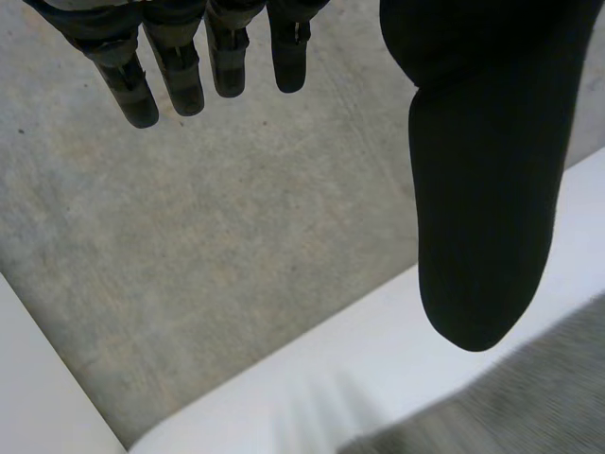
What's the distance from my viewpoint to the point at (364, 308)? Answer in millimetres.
581 millimetres
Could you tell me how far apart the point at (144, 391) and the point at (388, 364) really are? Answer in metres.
0.379 metres
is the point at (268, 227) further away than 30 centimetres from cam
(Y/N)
Y
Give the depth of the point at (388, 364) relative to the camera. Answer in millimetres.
452 millimetres
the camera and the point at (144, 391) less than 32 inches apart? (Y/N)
Y
